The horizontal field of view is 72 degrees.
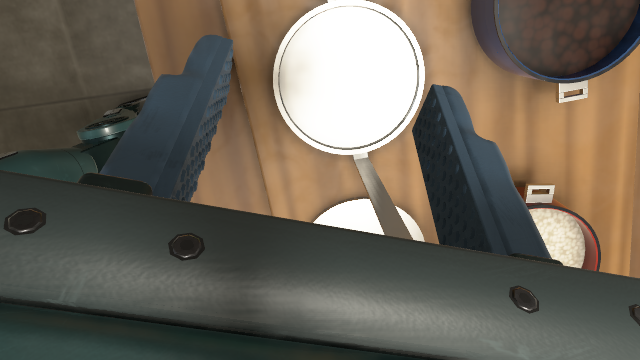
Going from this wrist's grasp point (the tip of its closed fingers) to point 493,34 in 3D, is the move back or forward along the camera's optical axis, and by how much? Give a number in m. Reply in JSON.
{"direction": "forward", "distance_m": 0.191}

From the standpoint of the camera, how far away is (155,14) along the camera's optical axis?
0.374m

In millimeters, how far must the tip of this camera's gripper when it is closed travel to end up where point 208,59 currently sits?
43

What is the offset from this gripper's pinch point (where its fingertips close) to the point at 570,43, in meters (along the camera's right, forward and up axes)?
(0.198, 0.203, 0.078)

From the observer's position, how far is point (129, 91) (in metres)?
1.228

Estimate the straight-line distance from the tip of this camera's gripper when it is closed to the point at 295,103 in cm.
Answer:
24.4

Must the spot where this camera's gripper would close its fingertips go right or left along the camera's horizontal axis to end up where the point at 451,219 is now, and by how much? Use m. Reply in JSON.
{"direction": "right", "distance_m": 0.031}

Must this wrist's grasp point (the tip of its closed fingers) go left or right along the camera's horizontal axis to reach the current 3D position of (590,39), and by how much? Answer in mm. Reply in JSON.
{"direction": "right", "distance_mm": 214}

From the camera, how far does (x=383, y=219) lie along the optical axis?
27.9 cm

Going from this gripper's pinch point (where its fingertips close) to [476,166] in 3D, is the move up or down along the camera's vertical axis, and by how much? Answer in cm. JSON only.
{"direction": "down", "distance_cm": 2.8}

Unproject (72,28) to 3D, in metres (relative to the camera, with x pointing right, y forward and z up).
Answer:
(-0.660, 1.168, 0.404)

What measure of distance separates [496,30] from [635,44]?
0.363ft

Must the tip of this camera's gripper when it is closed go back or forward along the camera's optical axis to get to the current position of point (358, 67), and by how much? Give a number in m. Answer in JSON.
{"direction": "forward", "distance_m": 0.232}

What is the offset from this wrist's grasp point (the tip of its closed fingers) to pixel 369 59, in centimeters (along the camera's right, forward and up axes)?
(4.0, 23.1, 7.3)

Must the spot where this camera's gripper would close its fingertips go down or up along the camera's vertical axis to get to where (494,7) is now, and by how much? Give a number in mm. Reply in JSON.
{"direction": "up", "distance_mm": 97}

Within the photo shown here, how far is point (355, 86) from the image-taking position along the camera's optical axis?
387mm

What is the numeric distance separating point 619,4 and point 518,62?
0.094 meters

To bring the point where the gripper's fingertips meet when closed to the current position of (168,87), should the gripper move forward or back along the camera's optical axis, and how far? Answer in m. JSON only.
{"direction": "back", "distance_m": 0.040}

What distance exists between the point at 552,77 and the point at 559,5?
0.055 meters

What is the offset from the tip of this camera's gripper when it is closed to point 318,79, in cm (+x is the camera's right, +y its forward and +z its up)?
(-0.4, 23.4, 5.7)
